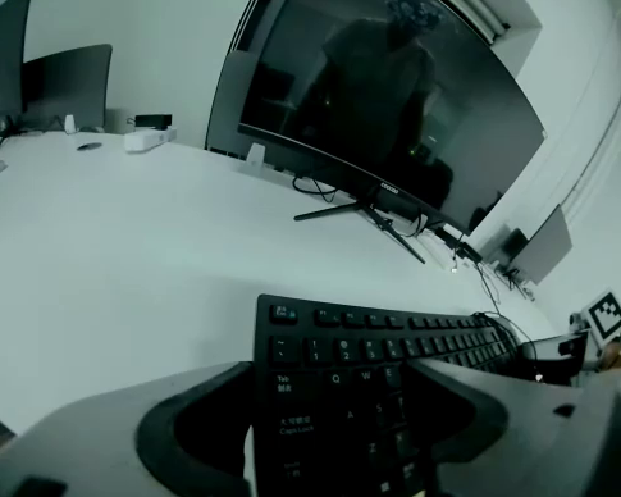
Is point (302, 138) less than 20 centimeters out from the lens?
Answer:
No
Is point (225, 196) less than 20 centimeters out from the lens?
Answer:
No
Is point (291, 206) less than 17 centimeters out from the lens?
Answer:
No
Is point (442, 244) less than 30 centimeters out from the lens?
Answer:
No
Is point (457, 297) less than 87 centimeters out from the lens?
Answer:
Yes
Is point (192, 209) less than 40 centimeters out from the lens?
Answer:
Yes
